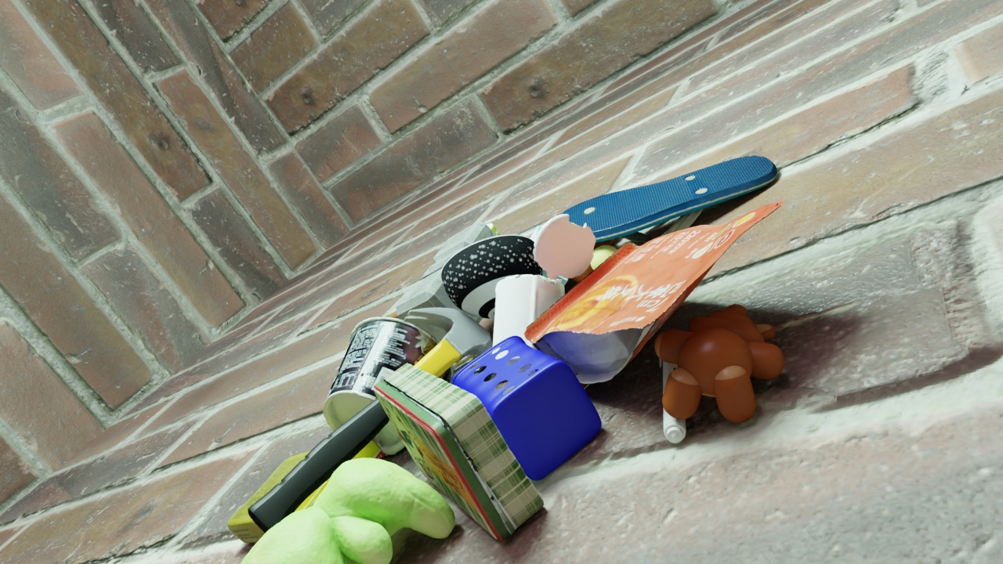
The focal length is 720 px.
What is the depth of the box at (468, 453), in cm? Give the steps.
Endpoints: (403, 365), (511, 535)
Physical span ≈ 17.7 cm
Span in pixels = √((511 − 403)² + (535 − 365)²) = 201 px
Depth = focal length × physical span / span in pixels = 720 × 17.7 / 201 = 63.4 cm
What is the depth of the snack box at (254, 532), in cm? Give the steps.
Endpoints: (232, 533), (371, 441)
Physical span ≈ 19.1 cm
Span in pixels = √((371 − 232)² + (533 − 441)²) = 167 px
Depth = focal length × physical span / span in pixels = 720 × 19.1 / 167 = 82.3 cm
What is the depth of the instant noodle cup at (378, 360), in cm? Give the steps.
Endpoints: (424, 329), (378, 447)
Physical span ≈ 14.9 cm
Span in pixels = √((424 − 378)² + (447 − 329)²) = 127 px
Depth = focal length × physical span / span in pixels = 720 × 14.9 / 127 = 84.5 cm
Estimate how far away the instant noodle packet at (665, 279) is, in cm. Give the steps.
Endpoints: (590, 383), (771, 203)
Physical span ≈ 22.1 cm
Span in pixels = √((771 − 590)² + (383 − 203)²) = 255 px
Depth = focal length × physical span / span in pixels = 720 × 22.1 / 255 = 62.4 cm
